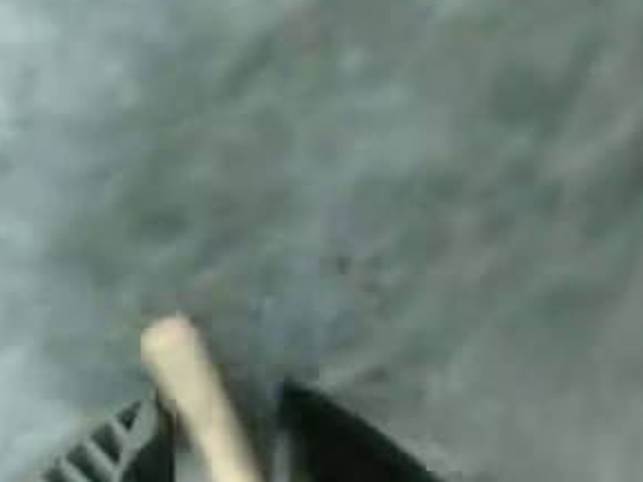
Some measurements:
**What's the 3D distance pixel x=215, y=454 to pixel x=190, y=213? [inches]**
1.2 inches.

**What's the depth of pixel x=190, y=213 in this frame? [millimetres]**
115 millimetres.

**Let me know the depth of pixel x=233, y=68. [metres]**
0.108 metres.

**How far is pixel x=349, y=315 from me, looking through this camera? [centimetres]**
12.1 centimetres.

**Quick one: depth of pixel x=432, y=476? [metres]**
0.106 metres.

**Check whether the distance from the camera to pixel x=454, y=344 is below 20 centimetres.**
Yes.

